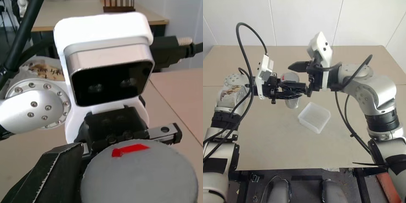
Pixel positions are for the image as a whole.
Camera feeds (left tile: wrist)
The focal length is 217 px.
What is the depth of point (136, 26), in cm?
10.3
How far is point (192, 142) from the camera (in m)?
0.438
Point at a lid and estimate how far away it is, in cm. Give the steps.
Location: (139, 187)
Edges: (80, 189), (196, 202)
Apparent size = √((196 − 80)² + (202 − 189)²) = 117 px
True size ≈ 4.5 cm
Depth = focal length × true size ÷ apparent size = 217 × 4.5 ÷ 117 = 8.3 cm
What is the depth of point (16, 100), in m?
0.189
